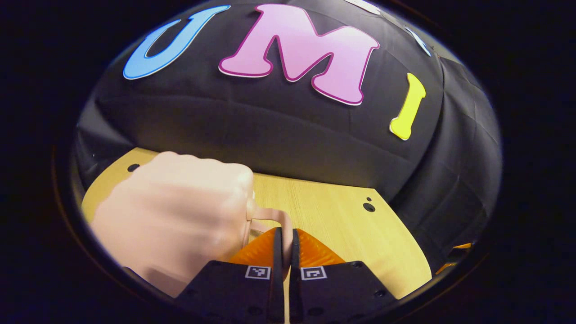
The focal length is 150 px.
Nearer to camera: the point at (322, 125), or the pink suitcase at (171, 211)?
The pink suitcase at (171, 211).
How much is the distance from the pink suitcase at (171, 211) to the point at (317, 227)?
Roughly 34.8 cm.
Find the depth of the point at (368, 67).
It's roughly 26.0 cm from the lens.
